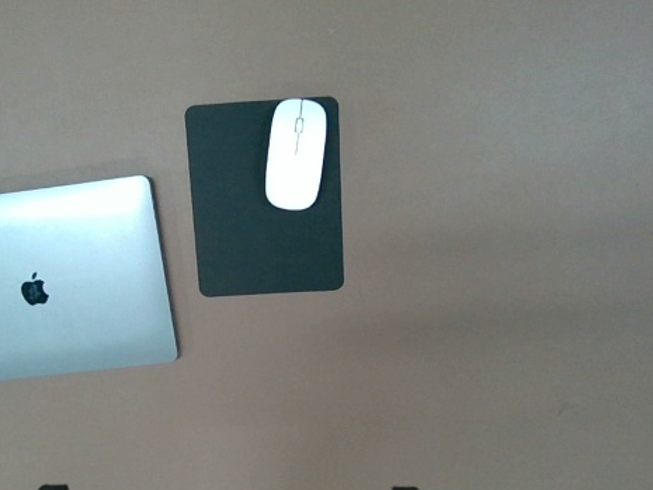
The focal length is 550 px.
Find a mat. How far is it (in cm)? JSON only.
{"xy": [267, 247], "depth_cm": 61.0}
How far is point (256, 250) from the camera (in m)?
0.61
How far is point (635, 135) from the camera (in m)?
0.58
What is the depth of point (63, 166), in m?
0.59
